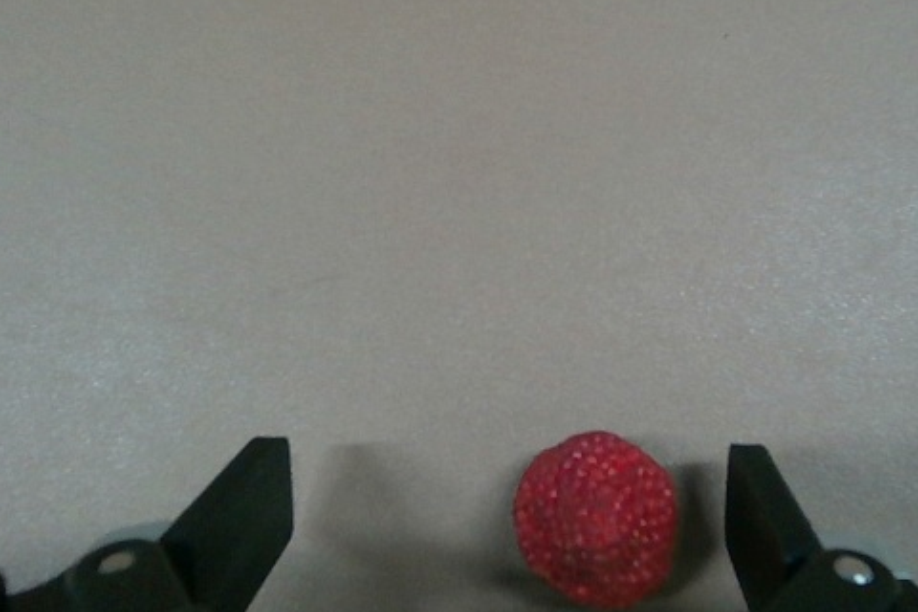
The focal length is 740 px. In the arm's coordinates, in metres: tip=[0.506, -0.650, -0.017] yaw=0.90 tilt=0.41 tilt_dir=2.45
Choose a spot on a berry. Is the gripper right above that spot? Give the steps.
Berry: pixel (595, 511)
Going straight down, the gripper lands at: (510, 485)
Error right in the picture ~ 0.018 m
Error up in the picture ~ -0.004 m
Picture right, in the arm's axes = (cos(yaw), sin(yaw)) = (cos(0.90), sin(0.90)) = (0.622, 0.783)
Picture up, in the arm's axes = (-sin(yaw), cos(yaw)) = (-0.783, 0.622)
Move = error right * picture right + error up * picture up = 0.018 * (0.622, 0.783) + (-0.004) * (-0.783, 0.622) = (0.014, 0.012) m
Target = tip + move = (0.506, -0.650) + (0.014, 0.012) = (0.520, -0.638) m
Distance to move = sqrt(0.014**2 + 0.012**2) = 0.018 m
Lined up (within 0.02 m)? 0.018 < 0.02, so yes
